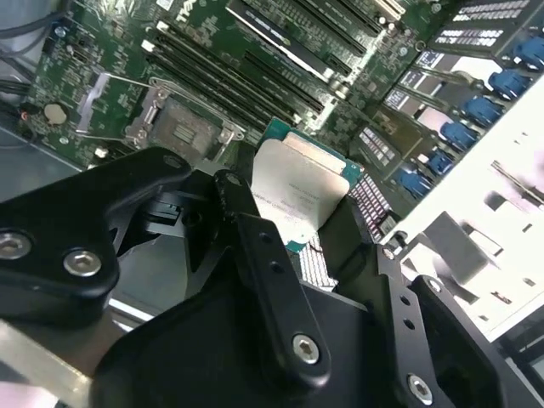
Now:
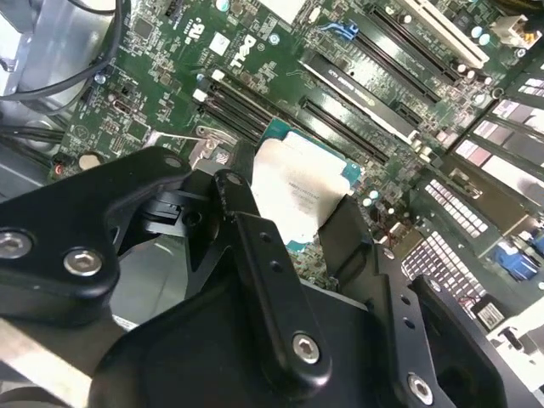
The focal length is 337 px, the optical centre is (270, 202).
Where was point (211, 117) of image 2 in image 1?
[162, 69]
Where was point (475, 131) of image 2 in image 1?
[402, 81]
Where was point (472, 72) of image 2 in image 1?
[392, 24]
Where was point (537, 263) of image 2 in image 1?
[431, 181]
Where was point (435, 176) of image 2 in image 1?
[367, 124]
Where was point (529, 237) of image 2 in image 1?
[427, 160]
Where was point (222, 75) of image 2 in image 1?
[166, 26]
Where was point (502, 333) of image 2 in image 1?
[394, 237]
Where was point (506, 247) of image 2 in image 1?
[408, 171]
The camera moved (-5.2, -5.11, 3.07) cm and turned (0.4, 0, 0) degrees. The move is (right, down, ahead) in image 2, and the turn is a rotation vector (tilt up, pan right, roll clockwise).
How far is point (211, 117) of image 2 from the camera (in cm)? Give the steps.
In image 1: (162, 69)
Lens distortion: small
Without the rotation = (162, 69) rotated by (-0.4, 0, 0) degrees = (162, 72)
Disparity in x = 162 - 211 = -49 px
Pixels from centre = 162 - 270 = -108 px
Depth = (focal length × move right - pixels from centre × move ahead) / disparity = (337 × (-5.2) - (-108) × 3.07) / (-49) = (-1752.4 - (-331.56)) / (-49) = -1420.84 / (-49) = 29.0 cm
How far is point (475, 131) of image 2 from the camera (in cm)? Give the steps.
In image 1: (402, 81)
Lens distortion: small
Without the rotation = (402, 81) rotated by (-0.4, 0, 0) degrees = (402, 84)
Disparity in x = 402 - 475 = -73 px
Pixels from centre = 402 - 270 = 132 px
Depth = (focal length × move right - pixels from centre × move ahead) / disparity = (337 × (-5.2) - 132 × 3.07) / (-73) = (-1752.4 - 405.24) / (-73) = -2157.64 / (-73) = 29.6 cm
